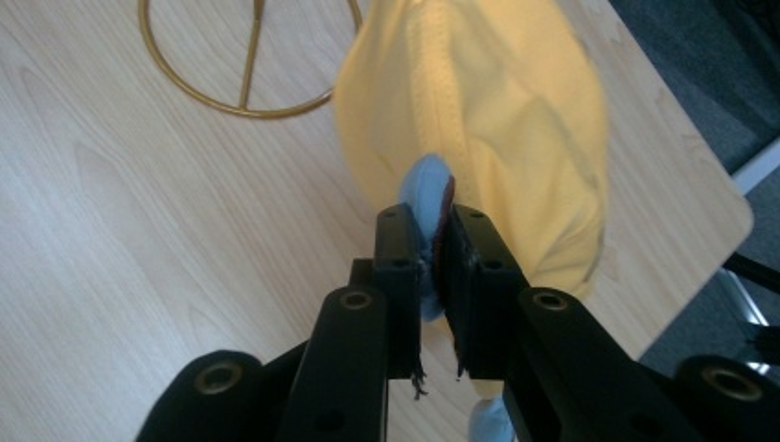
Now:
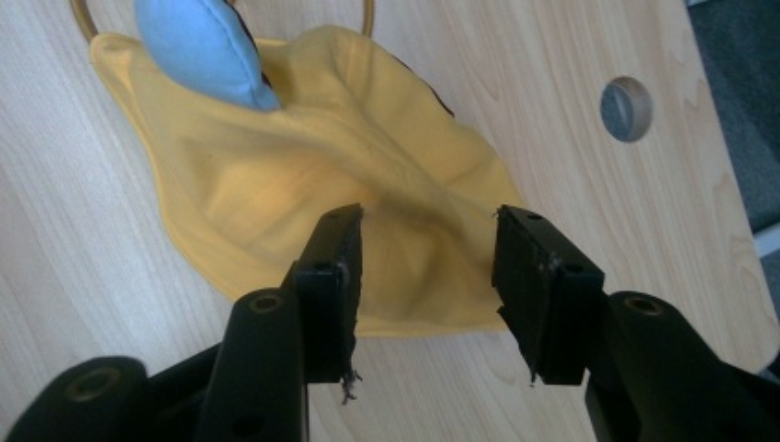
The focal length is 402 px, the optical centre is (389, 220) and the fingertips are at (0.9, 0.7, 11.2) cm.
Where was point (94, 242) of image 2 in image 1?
[193, 218]
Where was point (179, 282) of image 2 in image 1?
[260, 238]
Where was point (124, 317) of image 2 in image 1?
[224, 272]
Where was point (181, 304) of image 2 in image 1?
[264, 254]
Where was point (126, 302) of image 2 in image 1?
[223, 259]
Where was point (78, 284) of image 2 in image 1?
[185, 251]
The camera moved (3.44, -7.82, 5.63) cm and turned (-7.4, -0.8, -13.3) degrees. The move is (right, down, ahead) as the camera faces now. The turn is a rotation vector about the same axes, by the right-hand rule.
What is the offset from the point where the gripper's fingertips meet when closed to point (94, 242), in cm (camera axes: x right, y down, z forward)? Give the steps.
Same point in image 1: (193, 218)
Lens distortion: small
Without the rotation = (193, 218) rotated by (7.4, 0.8, 13.3) degrees = (209, 121)
Parallax in y = 121 − 242 = -121 px
Pixels from centre = 121 − 220 = -99 px
Depth = (focal length × move down − pixels from centre × move ahead) ÷ parallax = (402 × (-7.82) − (-99) × 5.63) ÷ (-121) = (-3143.64 − (-557.37)) ÷ (-121) = -2586.27 ÷ (-121) = 21.4 cm
Right of the camera ≈ -15.9 cm
Down from the camera ≈ 1.2 cm
From the fingertips = (right, down, depth) − fingertips = (-15.9, 1.2, 21.4) − (0.9, 0.7, 11.2) = (-16.8, 0.5, 10.2) cm
Between the fingers? no
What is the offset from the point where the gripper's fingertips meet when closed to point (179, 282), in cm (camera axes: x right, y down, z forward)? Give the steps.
Same point in image 1: (260, 238)
Lens distortion: small
Without the rotation = (260, 238) rotated by (7.4, 0.8, 13.3) degrees = (271, 157)
Parallax in y = 157 − 282 = -125 px
Pixels from centre = 157 − 220 = -63 px
Depth = (focal length × move down − pixels from centre × move ahead) ÷ parallax = (402 × (-7.82) − (-63) × 5.63) ÷ (-125) = (-3143.64 − (-354.69)) ÷ (-125) = -2788.95 ÷ (-125) = 22.3 cm
Right of the camera = (x − centre x) × depth ÷ focal length = (179 − 389) × 22.3 ÷ 402 = -11.6 cm
Down from the camera = (y − centre y) × depth ÷ focal length = (282 − 220) × 22.3 ÷ 402 = 3.4 cm
From the fingertips = (right, down, depth) − fingertips = (-11.6, 3.4, 22.3) − (0.9, 0.7, 11.2) = (-12.5, 2.7, 11.1) cm
Between the fingers? no
